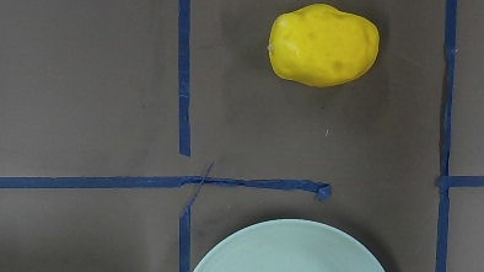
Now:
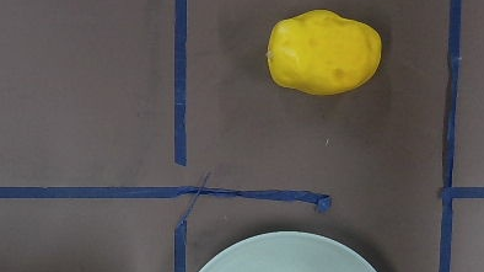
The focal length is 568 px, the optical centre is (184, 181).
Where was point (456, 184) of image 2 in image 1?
[452, 172]
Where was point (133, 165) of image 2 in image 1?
[138, 156]
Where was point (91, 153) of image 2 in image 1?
[98, 144]
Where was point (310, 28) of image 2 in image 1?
[309, 22]
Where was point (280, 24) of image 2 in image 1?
[281, 17]
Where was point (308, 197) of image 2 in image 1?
[309, 186]
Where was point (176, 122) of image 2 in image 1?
[180, 114]
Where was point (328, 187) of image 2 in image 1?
[328, 176]
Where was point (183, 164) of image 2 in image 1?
[187, 154]
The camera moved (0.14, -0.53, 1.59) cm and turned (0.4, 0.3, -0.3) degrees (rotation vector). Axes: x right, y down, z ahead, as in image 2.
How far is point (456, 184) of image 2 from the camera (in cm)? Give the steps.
Same point in image 1: (452, 172)
Lens distortion: small
With the camera's turn undone = (452, 172) rotated by (-0.4, -0.3, 0.3) degrees = (448, 177)
Parallax in x = 448 - 456 = -8 px, too small to triangulate
Depth ~ 50.6 cm
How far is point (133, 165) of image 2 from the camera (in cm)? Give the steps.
Same point in image 1: (138, 156)
Lens distortion: small
With the camera's turn undone = (138, 156) rotated by (-0.4, -0.3, 0.3) degrees = (135, 160)
Parallax in y = 160 - 165 = -5 px, too small to triangulate
Depth ~ 49.8 cm
